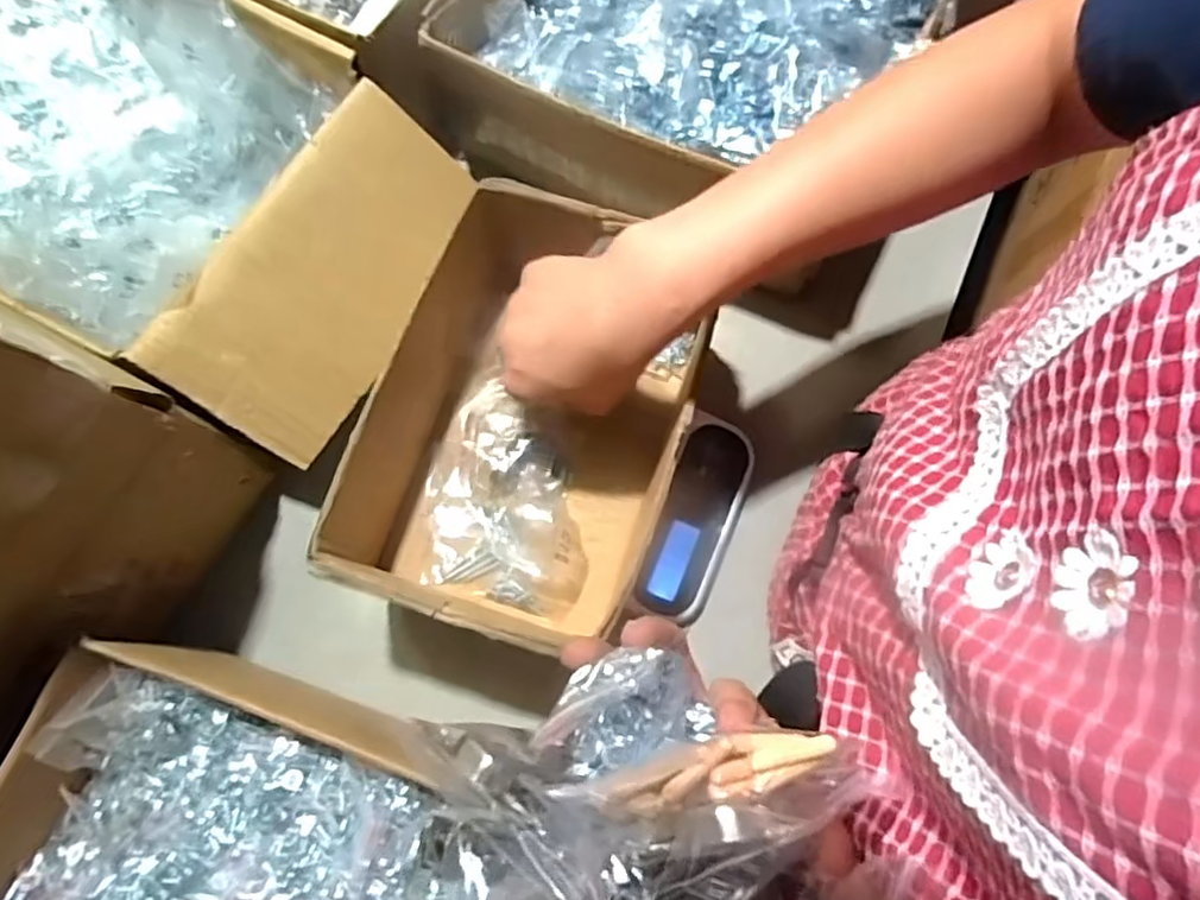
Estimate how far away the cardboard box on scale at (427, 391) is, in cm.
43.1
